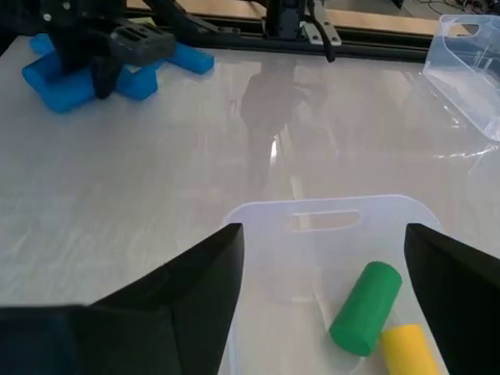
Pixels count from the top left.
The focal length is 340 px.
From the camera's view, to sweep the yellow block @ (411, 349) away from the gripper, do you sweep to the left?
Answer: No
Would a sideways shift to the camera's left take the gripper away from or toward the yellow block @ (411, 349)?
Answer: Away from
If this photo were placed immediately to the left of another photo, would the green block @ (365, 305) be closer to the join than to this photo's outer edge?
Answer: Yes
